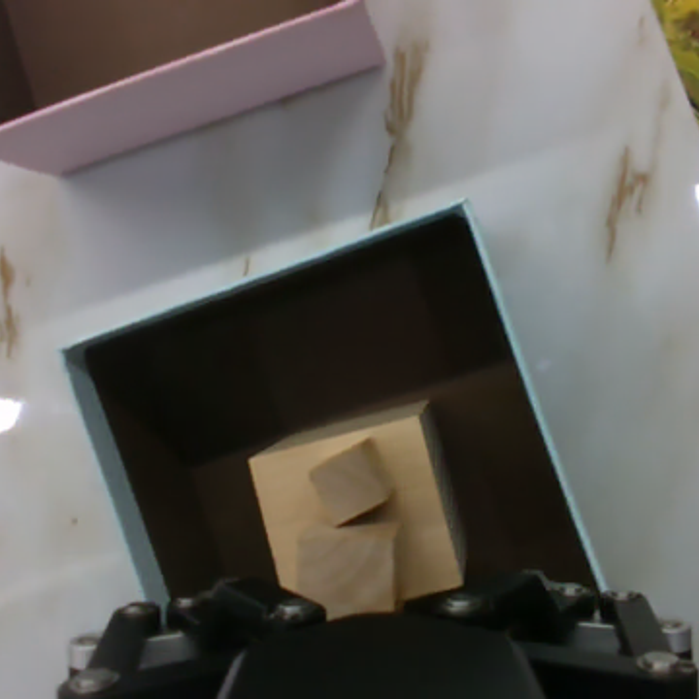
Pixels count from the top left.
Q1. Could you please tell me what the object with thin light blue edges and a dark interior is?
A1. It is an open box.

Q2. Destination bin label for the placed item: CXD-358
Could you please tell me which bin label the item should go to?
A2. Bin CXD-358

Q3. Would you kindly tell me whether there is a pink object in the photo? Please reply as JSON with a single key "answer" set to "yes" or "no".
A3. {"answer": "yes"}

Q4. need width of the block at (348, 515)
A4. 2 centimeters

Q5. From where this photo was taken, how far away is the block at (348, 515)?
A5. 28 centimeters

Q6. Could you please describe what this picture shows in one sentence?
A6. A black robotic gripper is positioned over an open box with light blue edges that holds stacked wooden blocks, with a pink box nearby on a white marbled surface.

